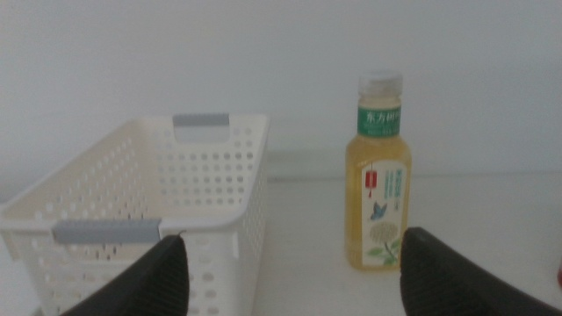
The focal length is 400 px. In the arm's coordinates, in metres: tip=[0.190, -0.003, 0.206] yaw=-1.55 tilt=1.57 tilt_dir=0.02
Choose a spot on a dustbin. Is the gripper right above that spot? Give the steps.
Dustbin: pixel (140, 211)
Going straight down, the gripper lands: below the image
Error right in the image ≈ -0.191 m
Error up in the image ≈ 0.361 m
Image right, in the arm's axes = (cos(yaw), sin(yaw)) = (cos(-1.55), sin(-1.55)) = (0.021, -1.000)
Image up, in the arm's axes = (-sin(yaw), cos(yaw)) = (1.000, 0.021)
Move = error right × image right + error up × image up = -0.191 × (0.021, -1.000) + 0.361 × (1.000, 0.021) = (0.357, 0.199) m
Target = tip + move = (0.190, -0.003) + (0.357, 0.199) = (0.547, 0.196) m
Length of the move = √(0.357² + 0.199²) = 0.409 m
Lined up (within 0.02 m)? 0.409 ≥ 0.02, so no
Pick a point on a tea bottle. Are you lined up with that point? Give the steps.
Tea bottle: pixel (378, 175)
Going straight down, the gripper lands: below the image
Error right in the image ≈ 0.087 m
Error up in the image ≈ 0.242 m
Image right, in the arm's axes = (cos(yaw), sin(yaw)) = (cos(-1.55), sin(-1.55)) = (0.021, -1.000)
Image up, in the arm's axes = (-sin(yaw), cos(yaw)) = (1.000, 0.021)
Move = error right × image right + error up × image up = 0.087 × (0.021, -1.000) + 0.242 × (1.000, 0.021) = (0.244, -0.082) m
Target = tip + move = (0.190, -0.003) + (0.244, -0.082) = (0.434, -0.085) m
Length of the move = √(0.244² + (-0.082)²) = 0.257 m
Lined up (within 0.02 m)? 0.257 ≥ 0.02, so no
